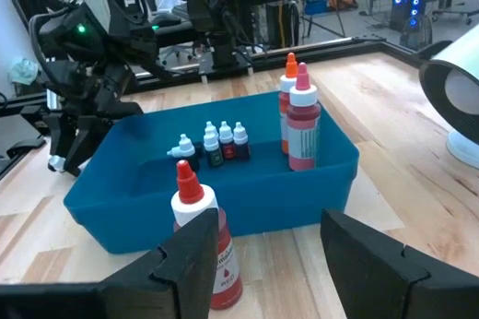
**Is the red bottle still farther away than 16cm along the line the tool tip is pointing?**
no

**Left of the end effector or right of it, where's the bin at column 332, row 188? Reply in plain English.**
The bin is positioned to the gripper's right.

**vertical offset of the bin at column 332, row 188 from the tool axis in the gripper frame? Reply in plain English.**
In the gripper frame, the vertical correction needed to align with the bin at column 332, row 188 is 5cm down.

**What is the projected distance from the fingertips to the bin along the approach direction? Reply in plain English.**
Only counting the approach direction, the bin is forward of the fingertip plane by 13cm.

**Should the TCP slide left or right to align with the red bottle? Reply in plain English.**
With respect to the fingers, the red bottle is located on the left.

